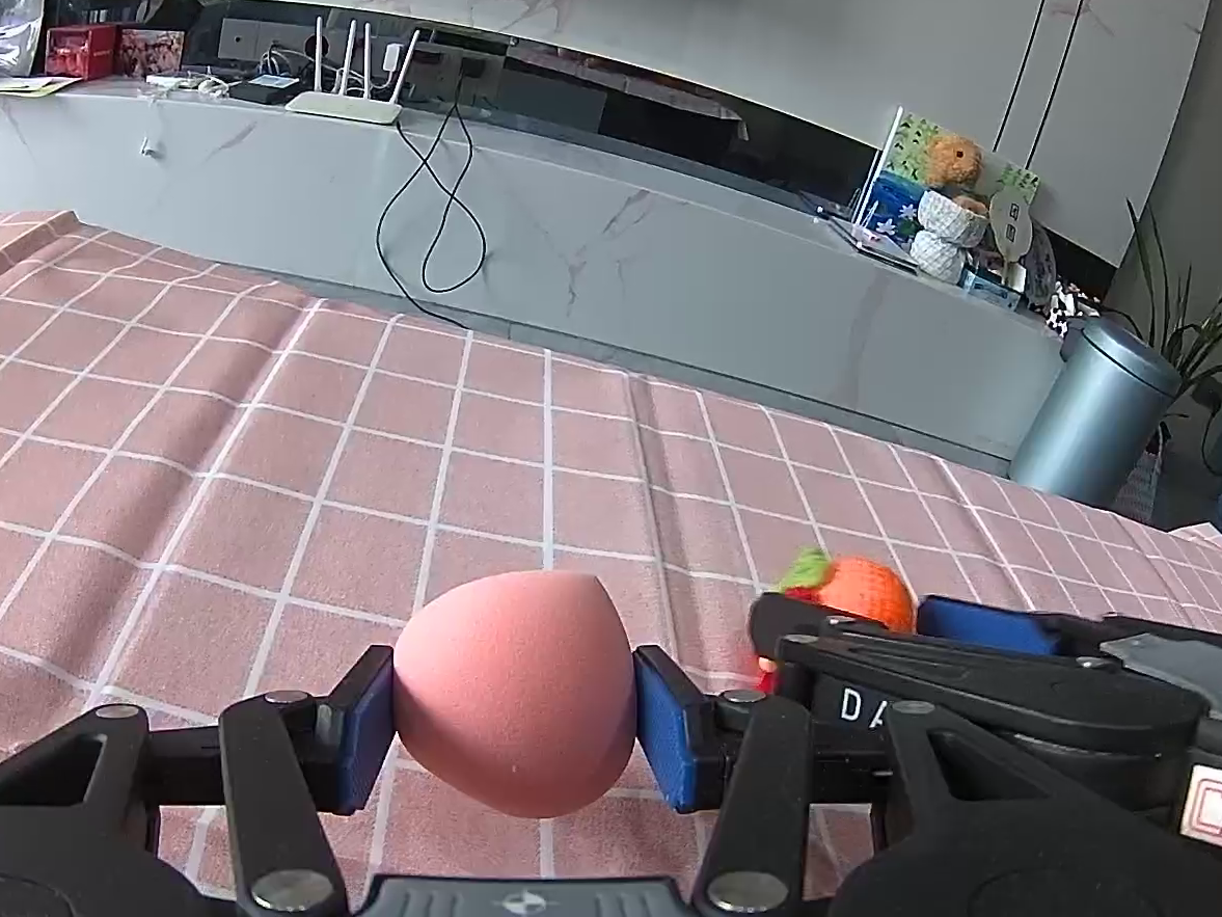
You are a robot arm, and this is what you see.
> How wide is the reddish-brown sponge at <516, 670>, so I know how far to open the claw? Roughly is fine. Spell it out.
Four centimetres
